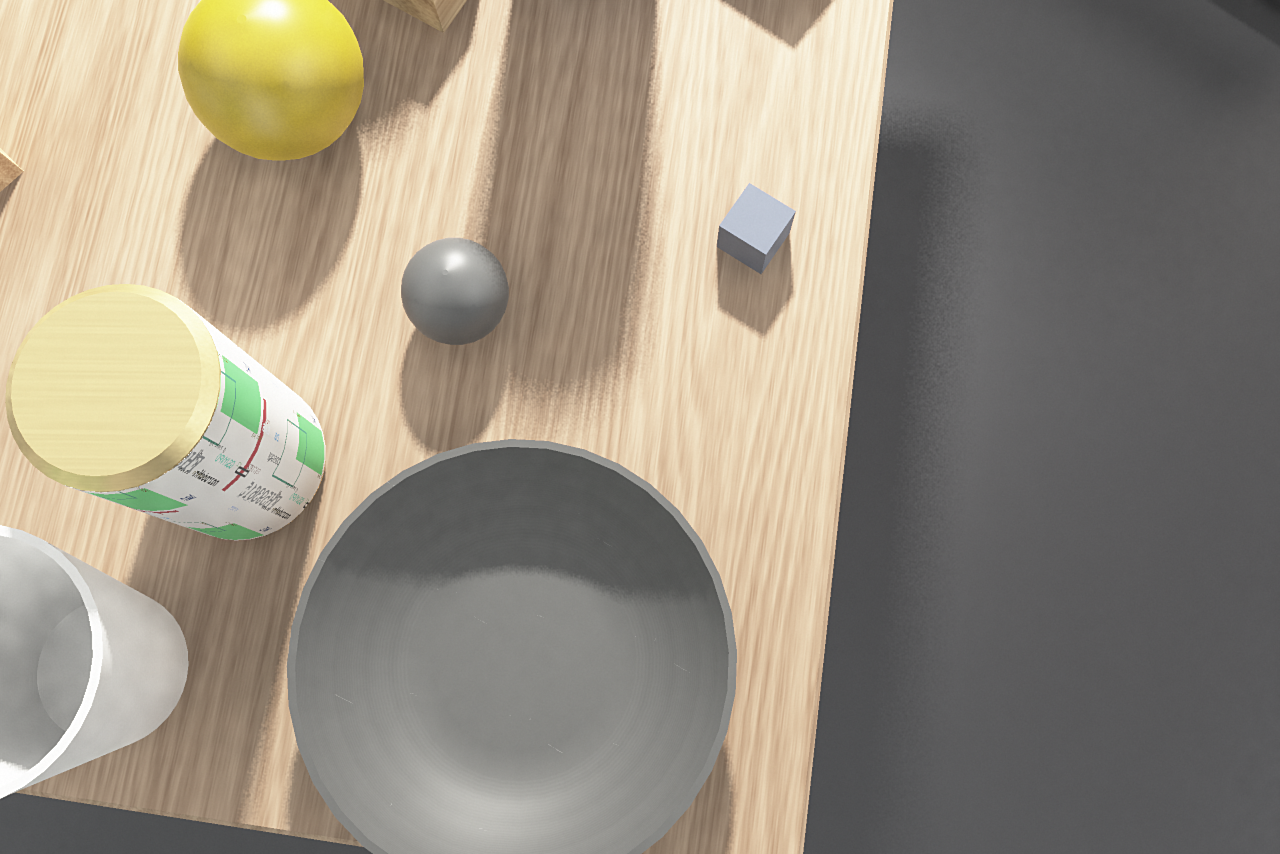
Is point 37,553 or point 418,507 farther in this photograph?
point 418,507

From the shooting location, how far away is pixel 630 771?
422 millimetres

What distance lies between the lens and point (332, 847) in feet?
4.195

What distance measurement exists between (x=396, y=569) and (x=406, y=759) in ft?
0.233

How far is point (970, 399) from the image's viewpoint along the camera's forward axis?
1382 mm

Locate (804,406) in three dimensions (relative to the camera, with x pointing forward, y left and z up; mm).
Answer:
(465, -67, 8)

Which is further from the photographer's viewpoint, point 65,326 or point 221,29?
point 221,29

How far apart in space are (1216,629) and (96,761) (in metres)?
1.244

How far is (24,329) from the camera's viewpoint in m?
0.479

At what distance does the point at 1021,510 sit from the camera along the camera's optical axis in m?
1.351

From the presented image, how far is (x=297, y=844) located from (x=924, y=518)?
2.660ft

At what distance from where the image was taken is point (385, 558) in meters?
0.437

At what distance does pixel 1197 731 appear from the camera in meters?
1.291

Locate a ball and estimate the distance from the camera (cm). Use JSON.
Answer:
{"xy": [271, 74], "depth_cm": 43.1}

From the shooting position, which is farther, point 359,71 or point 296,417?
point 359,71

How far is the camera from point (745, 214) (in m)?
0.460

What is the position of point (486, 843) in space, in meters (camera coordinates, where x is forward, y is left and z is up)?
(0.412, 0.056, -0.151)

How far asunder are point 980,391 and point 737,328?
0.985 meters
